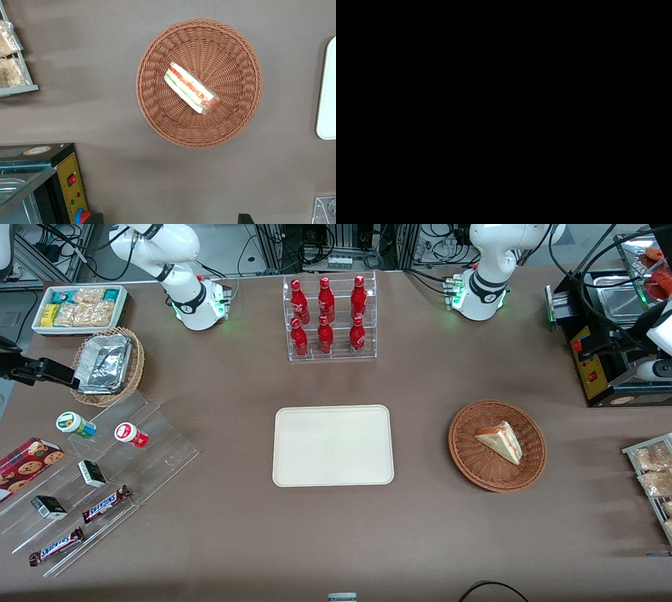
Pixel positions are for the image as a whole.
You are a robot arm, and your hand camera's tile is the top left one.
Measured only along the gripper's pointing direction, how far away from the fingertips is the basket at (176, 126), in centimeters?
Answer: 43.6
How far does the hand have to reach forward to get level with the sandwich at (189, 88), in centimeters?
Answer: 34.4
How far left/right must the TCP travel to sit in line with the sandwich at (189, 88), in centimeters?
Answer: right 1.4
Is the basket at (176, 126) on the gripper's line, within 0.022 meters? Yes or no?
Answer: No.
